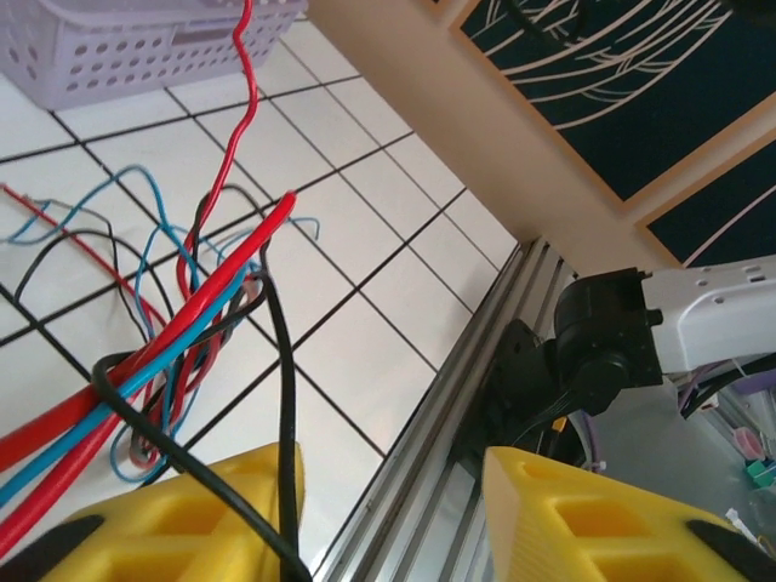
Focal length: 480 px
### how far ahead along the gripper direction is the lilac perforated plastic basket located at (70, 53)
Close to 0.252 m.

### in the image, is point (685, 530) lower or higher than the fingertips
Point (685, 530) is lower in the image.

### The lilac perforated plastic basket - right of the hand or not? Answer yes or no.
no

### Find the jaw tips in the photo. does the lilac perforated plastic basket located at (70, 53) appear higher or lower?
The lilac perforated plastic basket located at (70, 53) is higher in the photo.

